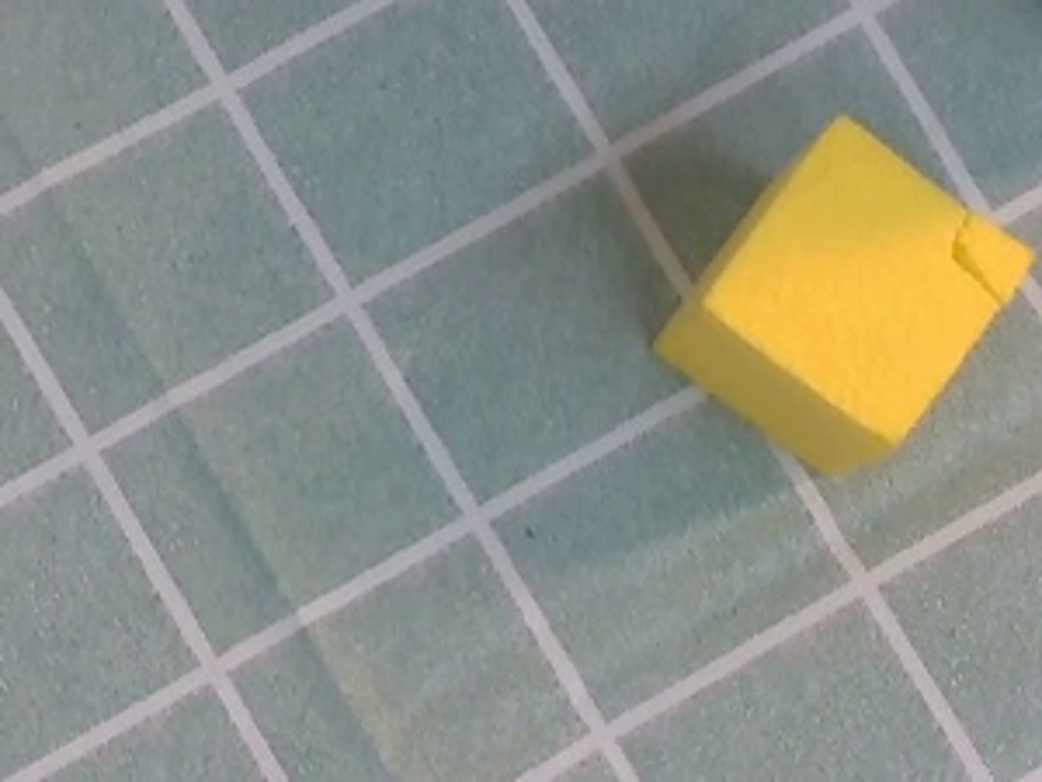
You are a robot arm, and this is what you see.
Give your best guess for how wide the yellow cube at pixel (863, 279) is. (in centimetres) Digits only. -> 3.7
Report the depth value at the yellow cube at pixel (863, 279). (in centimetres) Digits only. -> 30.6
